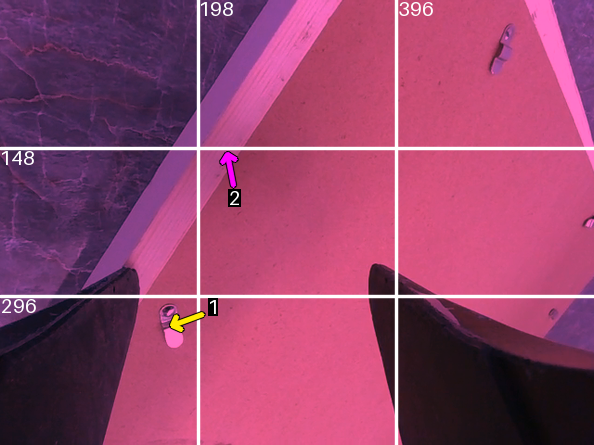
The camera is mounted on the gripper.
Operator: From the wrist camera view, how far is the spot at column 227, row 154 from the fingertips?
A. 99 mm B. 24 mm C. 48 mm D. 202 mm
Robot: C.
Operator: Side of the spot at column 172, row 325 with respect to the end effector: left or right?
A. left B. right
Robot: A.
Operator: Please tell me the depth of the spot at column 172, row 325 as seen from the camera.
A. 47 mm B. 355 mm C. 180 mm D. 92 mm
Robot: C.
